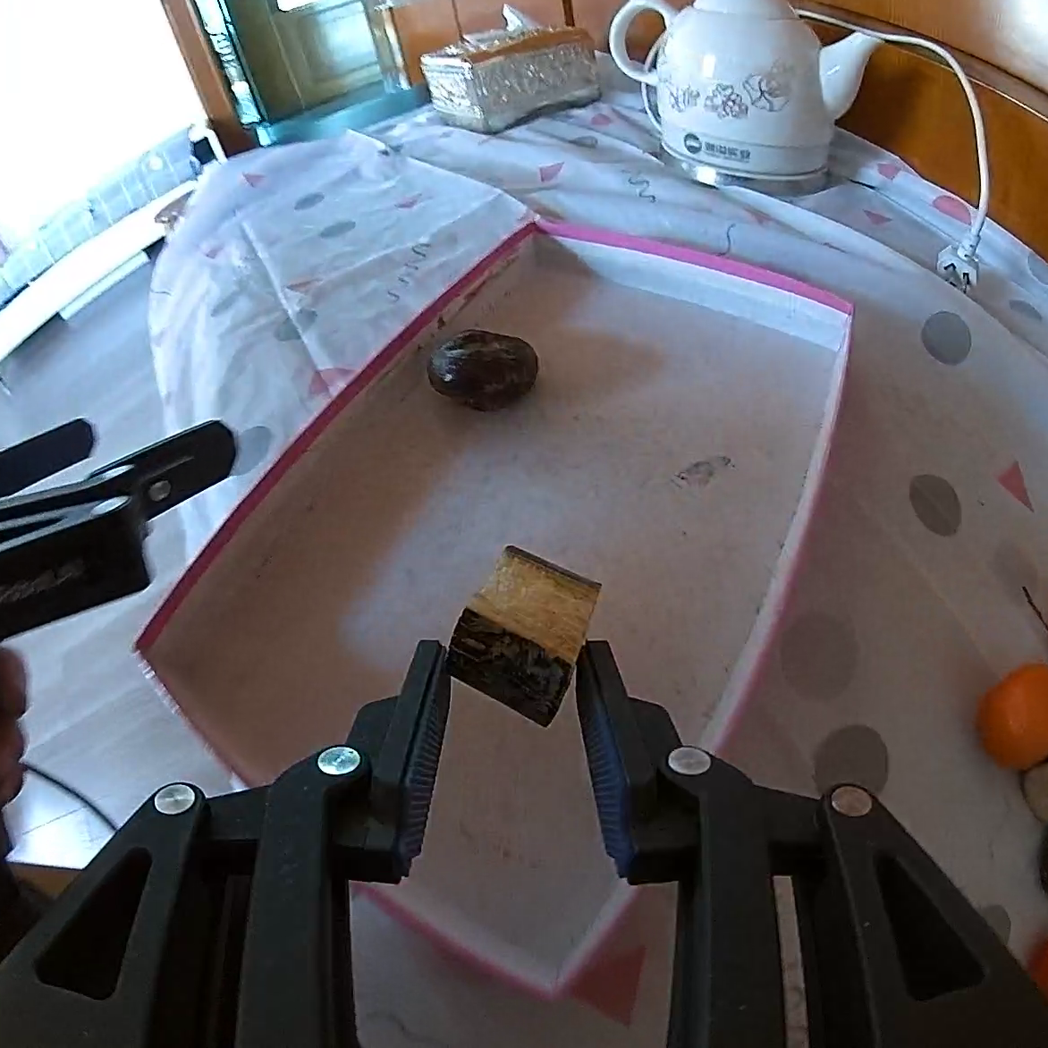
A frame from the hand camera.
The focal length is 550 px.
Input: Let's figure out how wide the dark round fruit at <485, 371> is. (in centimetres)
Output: 5 centimetres.
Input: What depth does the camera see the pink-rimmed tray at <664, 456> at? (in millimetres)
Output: 216 millimetres.
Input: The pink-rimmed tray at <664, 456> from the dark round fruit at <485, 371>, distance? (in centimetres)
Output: 8 centimetres.
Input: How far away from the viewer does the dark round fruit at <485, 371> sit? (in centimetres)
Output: 22 centimetres.
